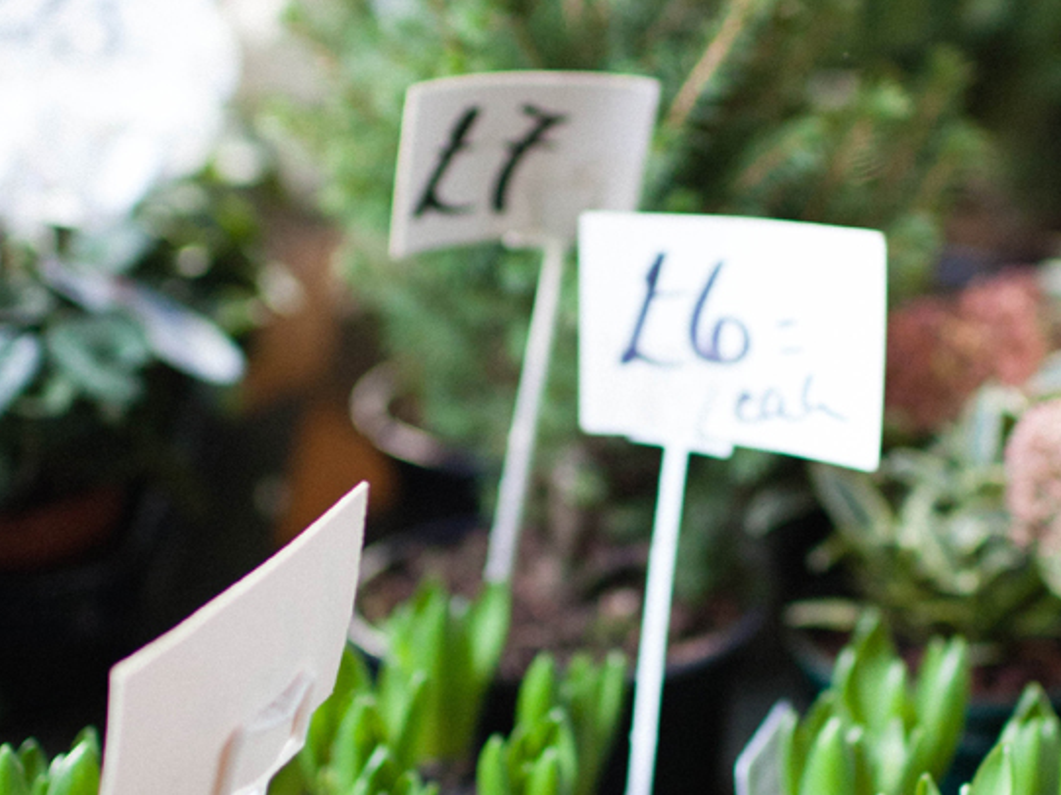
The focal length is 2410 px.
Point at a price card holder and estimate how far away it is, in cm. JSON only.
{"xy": [719, 384], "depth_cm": 79.1}
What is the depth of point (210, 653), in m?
0.61
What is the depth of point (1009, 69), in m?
1.30
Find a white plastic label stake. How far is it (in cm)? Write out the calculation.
Pixel: (517, 196)
Edge pixels: (496, 578), (533, 69)
Span in pixels = sqrt((533 - 496)^2 + (578 - 69)^2) = 510 px
Physical span: about 18.3 cm
Depth = focal length * physical span / span in pixels = 2410 * 18.3 / 510 = 86.5 cm
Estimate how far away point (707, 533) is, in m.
1.02
